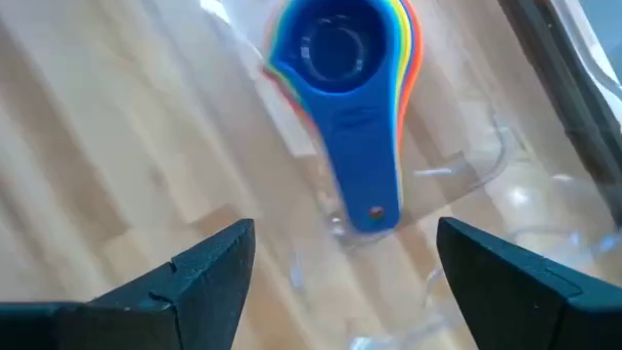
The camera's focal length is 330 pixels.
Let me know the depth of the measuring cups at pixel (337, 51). Roughly 0.161 m
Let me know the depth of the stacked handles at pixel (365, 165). Roughly 0.167 m
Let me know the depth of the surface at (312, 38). Roughly 0.161 m
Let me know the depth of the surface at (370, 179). Roughly 0.171 m
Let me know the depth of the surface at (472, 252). Roughly 0.085 m
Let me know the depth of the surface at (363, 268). Roughly 0.246 m
